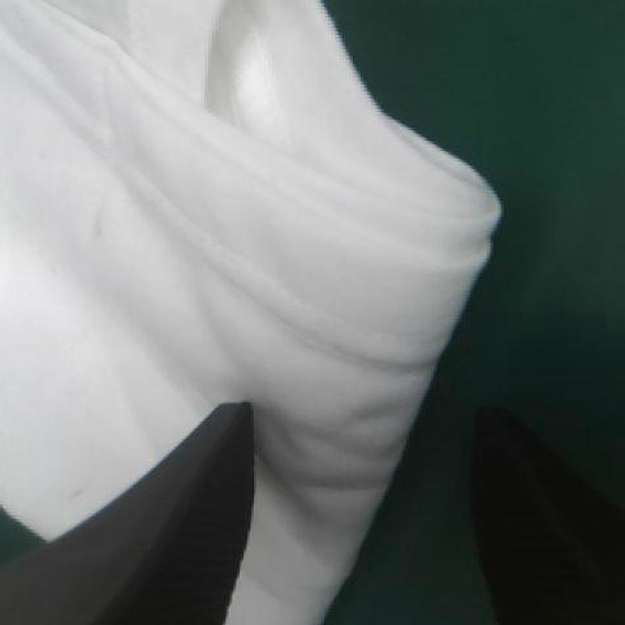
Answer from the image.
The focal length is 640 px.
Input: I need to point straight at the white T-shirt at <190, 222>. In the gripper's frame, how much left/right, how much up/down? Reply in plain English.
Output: Aligning the claw with the white T-shirt at <190, 222> in the tool frame takes 0.034 m to the left and 0.039 m up.
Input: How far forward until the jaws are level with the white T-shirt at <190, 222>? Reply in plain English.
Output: The axial distance from the jaws to the white T-shirt at <190, 222> is 0.021 m.
